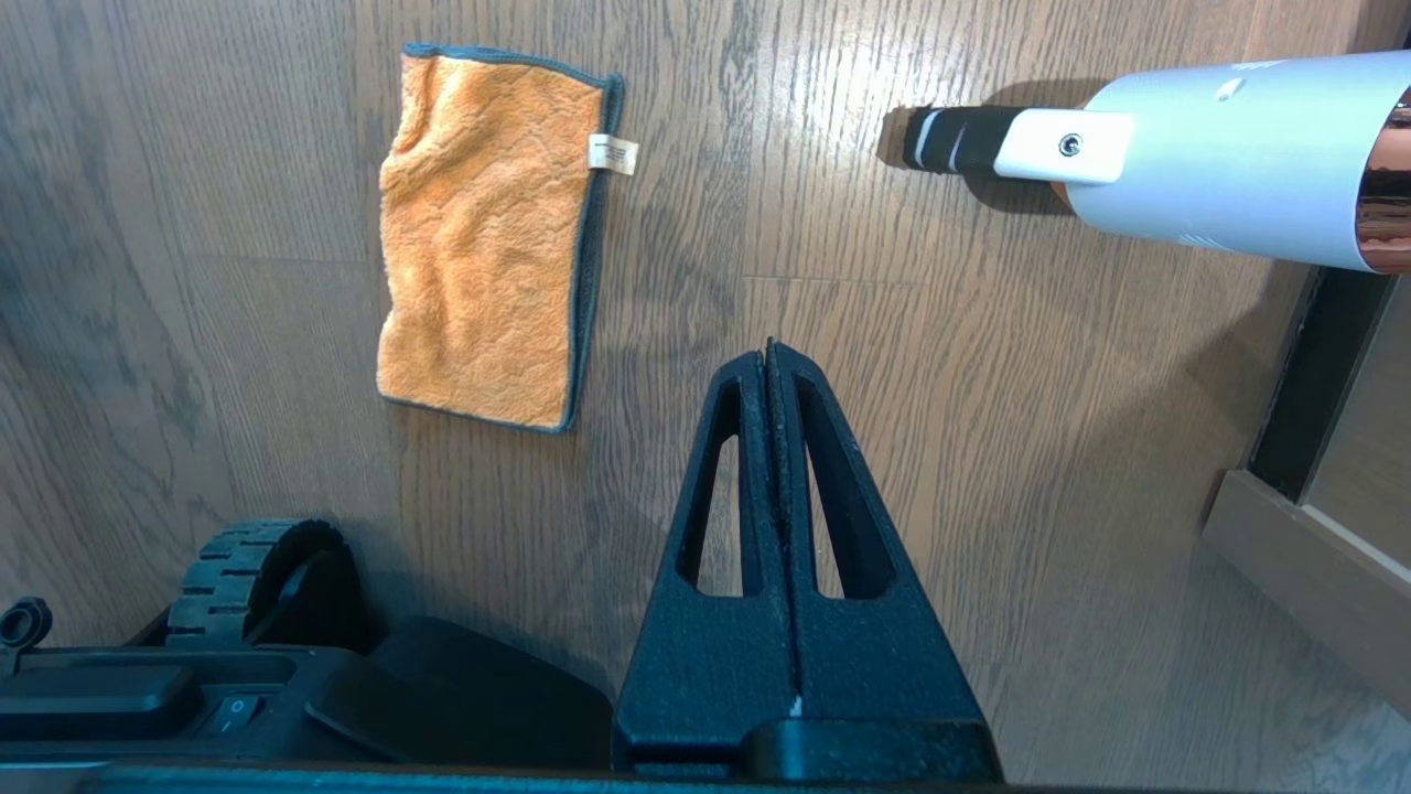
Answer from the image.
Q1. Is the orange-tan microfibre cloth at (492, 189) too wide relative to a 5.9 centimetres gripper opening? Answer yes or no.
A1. yes

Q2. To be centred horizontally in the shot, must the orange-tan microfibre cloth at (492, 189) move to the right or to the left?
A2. right

